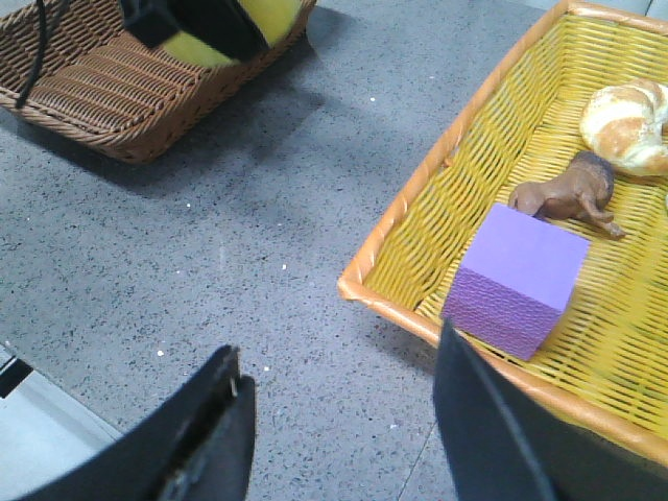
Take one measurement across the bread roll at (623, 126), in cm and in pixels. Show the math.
True size ≈ 7.2 cm
Opposite edges: (623, 85), (623, 172)
Size in the image = 172 - 85 = 87 px
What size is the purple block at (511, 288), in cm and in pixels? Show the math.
True size ≈ 8.2 cm
Opposite edges: (486, 341), (544, 221)
Size in the image = sqrt((544 - 486)^2 + (341 - 221)^2) = 133 px
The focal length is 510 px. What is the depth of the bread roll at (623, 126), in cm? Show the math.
Depth = focal length * true size / size in the image = 510 * 7.2 / 87 = 42.2 cm
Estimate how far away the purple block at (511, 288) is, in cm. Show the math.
Depth = focal length * true size / size in the image = 510 * 8.2 / 133 = 31.4 cm
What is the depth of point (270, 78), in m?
0.549
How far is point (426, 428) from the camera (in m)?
0.311
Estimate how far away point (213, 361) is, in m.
0.103
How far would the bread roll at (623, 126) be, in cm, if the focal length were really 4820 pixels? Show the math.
Depth = focal length * true size / size in the image = 4820 * 7.2 / 87 = 398.9 cm
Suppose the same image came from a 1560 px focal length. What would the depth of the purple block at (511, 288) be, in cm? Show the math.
Depth = focal length * true size / size in the image = 1560 * 8.2 / 133 = 96.2 cm
